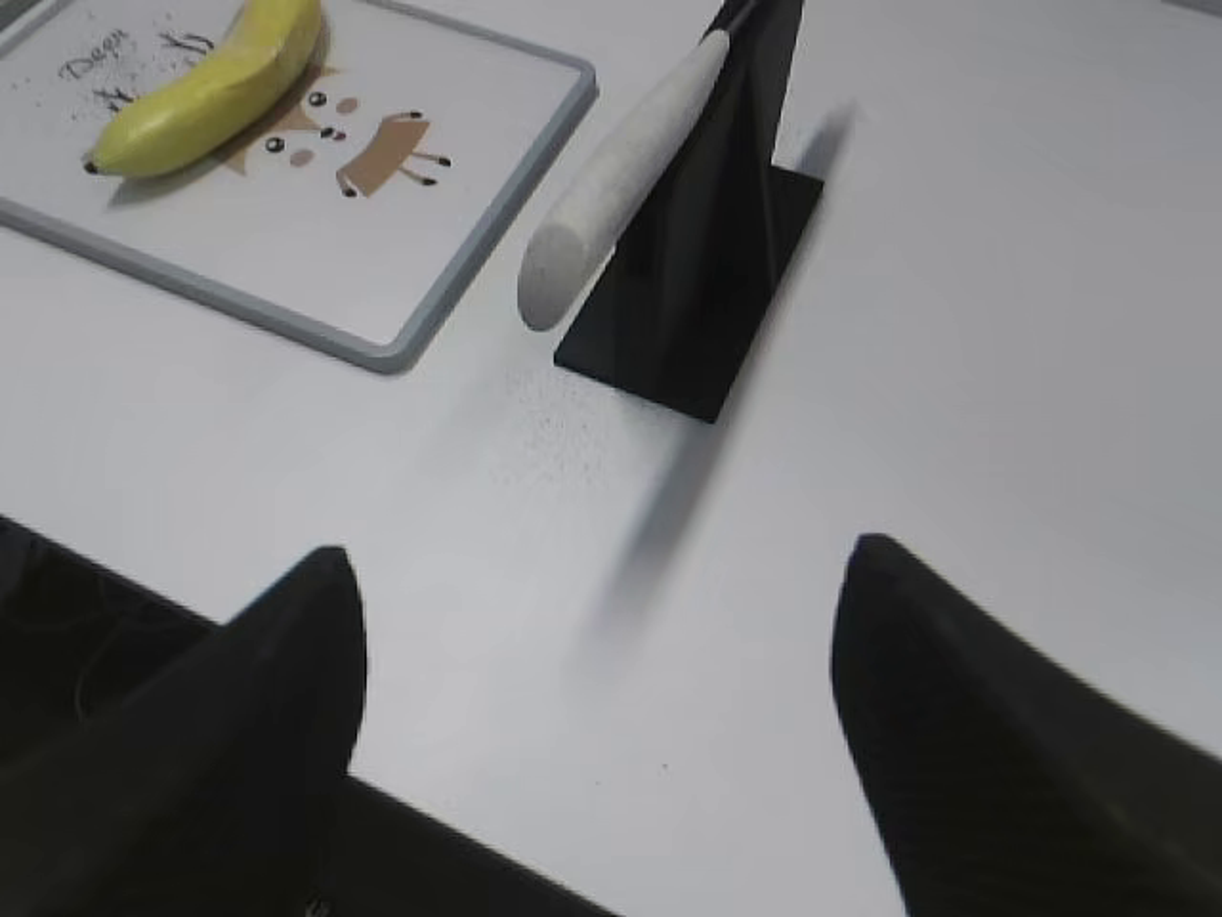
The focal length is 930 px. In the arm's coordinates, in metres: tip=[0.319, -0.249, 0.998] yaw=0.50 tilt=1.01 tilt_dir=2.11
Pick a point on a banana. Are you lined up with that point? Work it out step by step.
Banana: pixel (180, 123)
Spot straight below the gripper: (647, 881)
Offset right in the picture ≈ -0.208 m
Offset up in the picture ≈ 0.328 m
Picture right, in the arm's axes = (cos(yaw), sin(yaw)) = (cos(0.50), sin(0.50)) = (0.878, 0.479)
Picture up, in the arm's axes = (-sin(yaw), cos(yaw)) = (-0.479, 0.878)
Move = offset right × picture right + offset up × picture up = -0.208 × (0.878, 0.479) + 0.328 × (-0.479, 0.878) = (-0.340, 0.188) m
Target = tip + move = (0.319, -0.249) + (-0.340, 0.188) = (-0.021, -0.061) m
Distance to move = √((-0.340)² + 0.188²) = 0.389 m
Lined up (within 0.02 m)? 0.389 ≥ 0.02, so no
